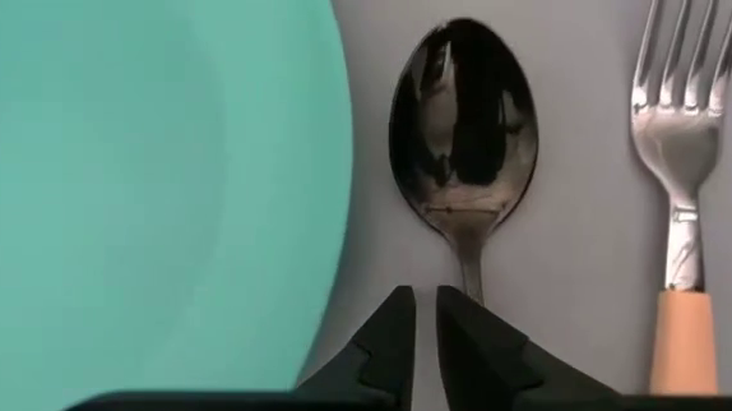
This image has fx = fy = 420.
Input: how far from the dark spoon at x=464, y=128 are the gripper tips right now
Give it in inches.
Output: 1.8
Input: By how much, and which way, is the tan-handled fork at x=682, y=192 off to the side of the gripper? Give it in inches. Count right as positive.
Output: 2.5
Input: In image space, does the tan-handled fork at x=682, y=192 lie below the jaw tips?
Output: no
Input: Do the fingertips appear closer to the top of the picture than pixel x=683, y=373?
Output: yes
